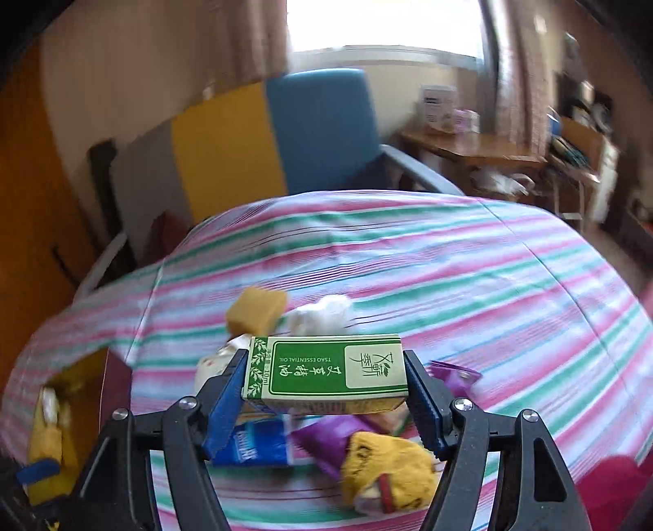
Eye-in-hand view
> what depth is point [322, 80] at
A rough figure will do. Spell it out.
sixty-seven centimetres
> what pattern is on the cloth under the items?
It has stripes in green, pink, white and blue.
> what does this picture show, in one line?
A robot gripper at a green and cream box over a striped cloth scattered with small items, in a room with a window.
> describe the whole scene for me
A black gripper is around a green and cream box above a striped cloth, with wrappers, a yellow sponge-like block, a white crumpled item and an open box nearby. Behind it is a seat with grey, yellow and blue sections on its back. A bright window and a cluttered wooden table are in the background.
> For this photo, is the blue packet located at [255, 443] or point [446, 285] closer to the camera?
the blue packet located at [255, 443]
> distance from camera to the point located at [388, 470]? A rough figure will do. Spell it out.
thirteen centimetres
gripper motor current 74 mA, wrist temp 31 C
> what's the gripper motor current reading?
The gripper motor current is 74 mA.
